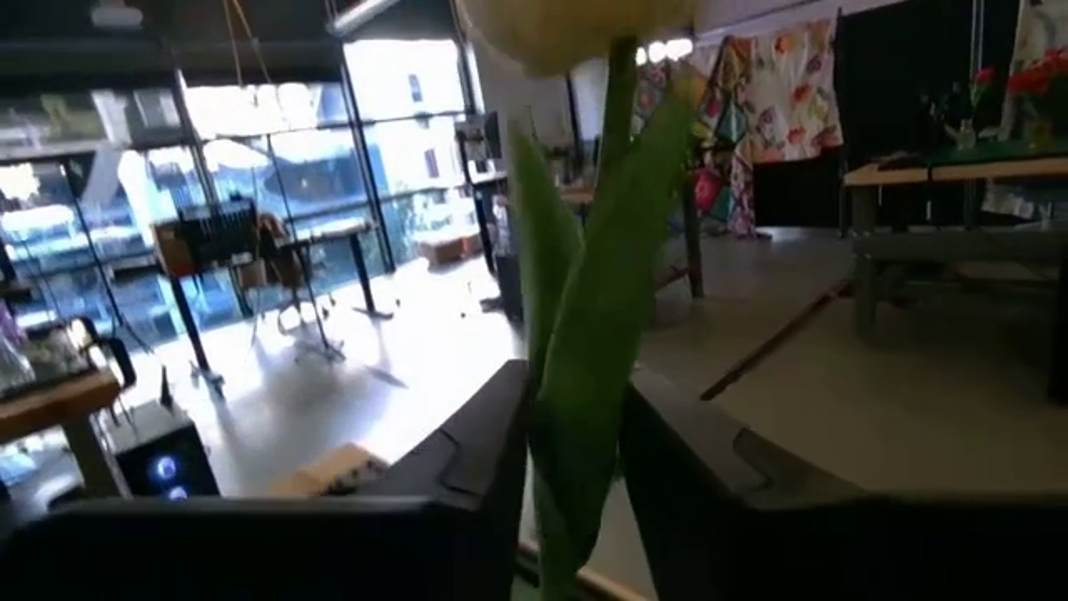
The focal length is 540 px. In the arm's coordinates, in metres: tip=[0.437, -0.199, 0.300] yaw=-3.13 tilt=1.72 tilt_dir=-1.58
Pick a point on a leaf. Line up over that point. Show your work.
Leaf: pixel (591, 356)
Where the gripper would land: (584, 388)
Offset right in the image ≈ 0.002 m
Offset up in the image ≈ -0.015 m (as if seen from straight overhead; perspective puts the point's pixel above the landing spot)
Image right, in the arm's axes = (cos(yaw), sin(yaw)) = (cos(-3.13), sin(-3.13)) = (-1.000, -0.012)
Image up, in the arm's axes = (-sin(yaw), cos(yaw)) = (0.012, -1.000)
Move = offset right * image right + offset up * image up = 0.002 * (-1.000, -0.012) + (-0.015) * (0.012, -1.000) = (-0.002, 0.015) m
Target = tip + move = (0.437, -0.199) + (-0.002, 0.015) = (0.435, -0.184) m
Distance to move = sqrt((-0.002)^2 + 0.015^2) = 0.015 m
Lined up before the move (within 0.02 m)? 0.015 < 0.02, so yes
